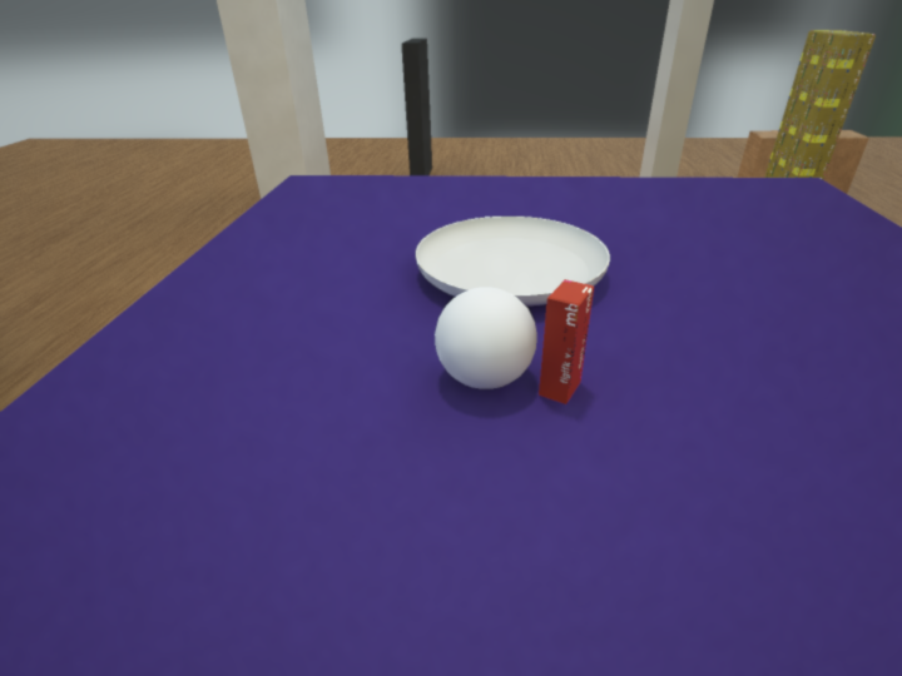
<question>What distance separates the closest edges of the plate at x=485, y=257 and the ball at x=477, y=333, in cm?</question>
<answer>~3.8 centimeters.</answer>
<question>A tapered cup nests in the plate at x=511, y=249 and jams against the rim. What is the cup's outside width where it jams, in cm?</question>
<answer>~14.8 centimeters.</answer>
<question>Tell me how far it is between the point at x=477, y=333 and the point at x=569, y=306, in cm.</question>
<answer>~4.7 centimeters.</answer>
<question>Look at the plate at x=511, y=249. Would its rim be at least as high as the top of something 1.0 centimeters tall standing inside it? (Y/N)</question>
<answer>Y.</answer>
